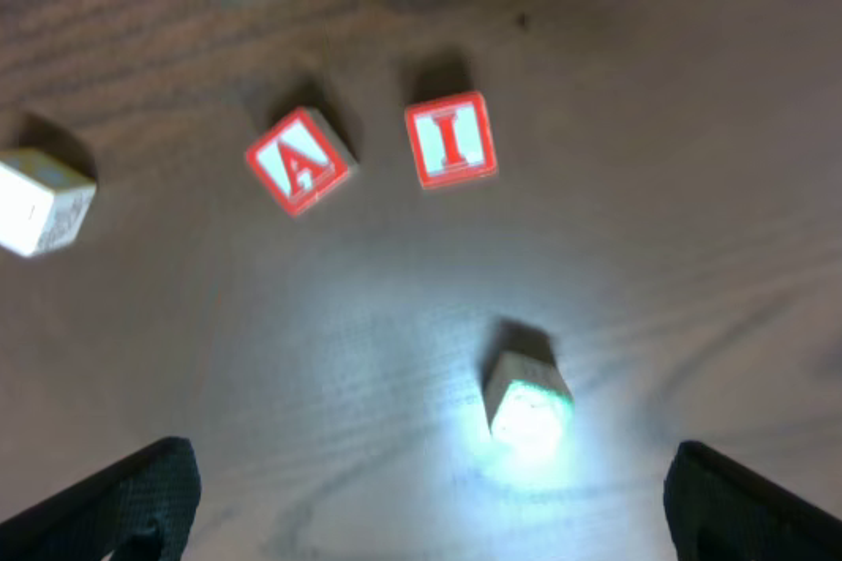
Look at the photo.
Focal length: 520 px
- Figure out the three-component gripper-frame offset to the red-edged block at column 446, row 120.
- Right 0.7 cm, up 4.3 cm and forward 12.6 cm.
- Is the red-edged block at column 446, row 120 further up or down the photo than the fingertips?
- Up.
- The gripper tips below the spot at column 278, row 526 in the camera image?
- No.
